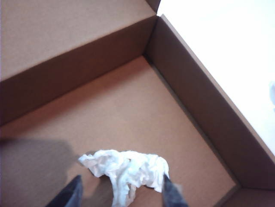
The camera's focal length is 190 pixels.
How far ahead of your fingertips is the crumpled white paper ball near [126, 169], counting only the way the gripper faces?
0.046 meters.
